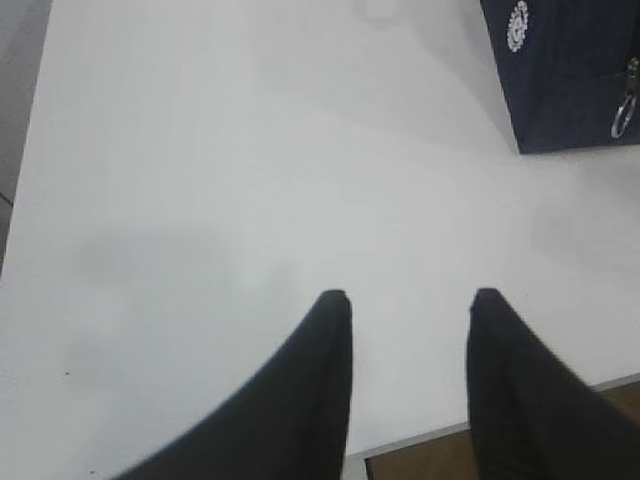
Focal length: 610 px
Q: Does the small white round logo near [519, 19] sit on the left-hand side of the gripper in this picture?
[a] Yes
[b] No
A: b
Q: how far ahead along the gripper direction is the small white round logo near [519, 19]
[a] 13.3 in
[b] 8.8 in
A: a
